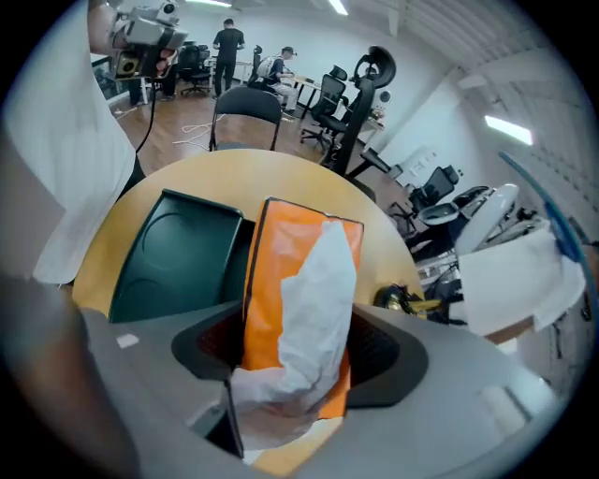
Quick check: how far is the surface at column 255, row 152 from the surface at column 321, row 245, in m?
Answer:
Estimated: 0.479 m.
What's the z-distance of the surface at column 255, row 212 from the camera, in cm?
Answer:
32.4 cm, roughly.
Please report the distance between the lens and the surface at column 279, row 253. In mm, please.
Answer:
It's roughly 64 mm from the lens.
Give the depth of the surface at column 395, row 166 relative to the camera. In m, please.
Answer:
Maybe 2.877 m.
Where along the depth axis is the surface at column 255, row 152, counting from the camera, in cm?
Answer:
Close to 41.6 cm.
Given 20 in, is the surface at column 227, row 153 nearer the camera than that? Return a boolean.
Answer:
True
